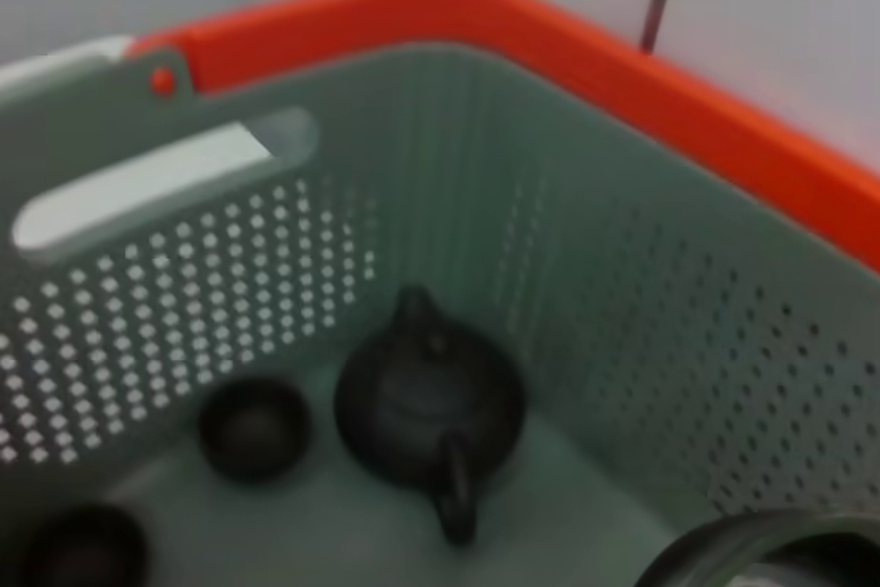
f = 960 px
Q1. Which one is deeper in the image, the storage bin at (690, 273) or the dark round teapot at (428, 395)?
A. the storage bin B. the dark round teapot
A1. B. the dark round teapot

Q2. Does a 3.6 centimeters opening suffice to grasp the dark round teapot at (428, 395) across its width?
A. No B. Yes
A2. A. No

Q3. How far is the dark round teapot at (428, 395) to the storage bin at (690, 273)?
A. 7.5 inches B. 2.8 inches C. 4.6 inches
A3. C. 4.6 inches

